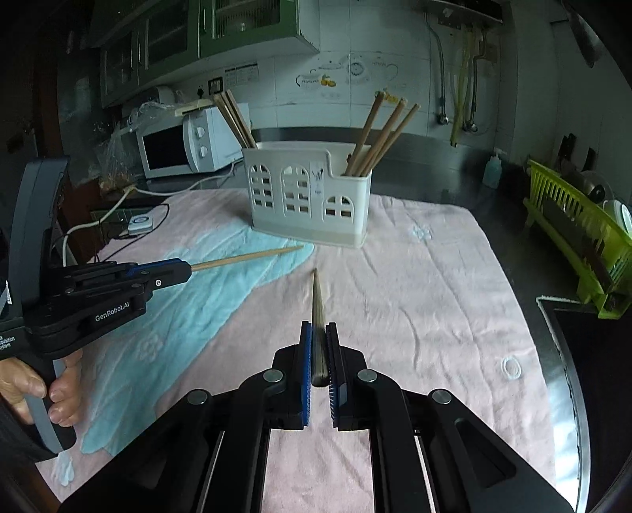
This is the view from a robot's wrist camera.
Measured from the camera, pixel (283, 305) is twenty-seven centimetres away.
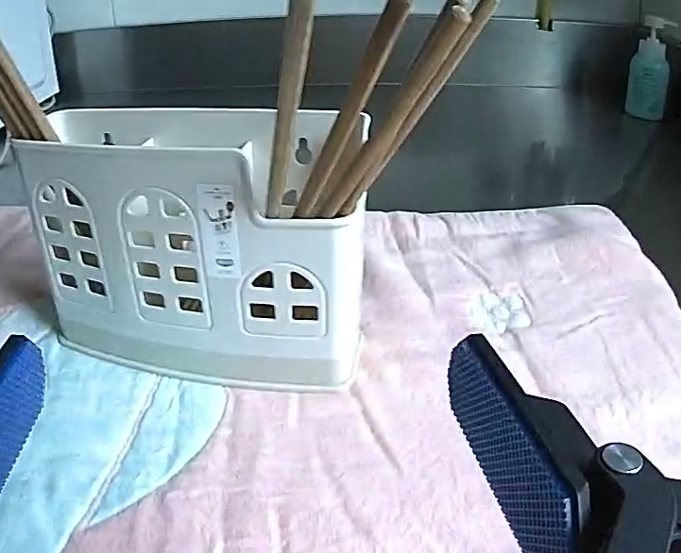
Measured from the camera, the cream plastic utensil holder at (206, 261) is twenty-nine centimetres away.
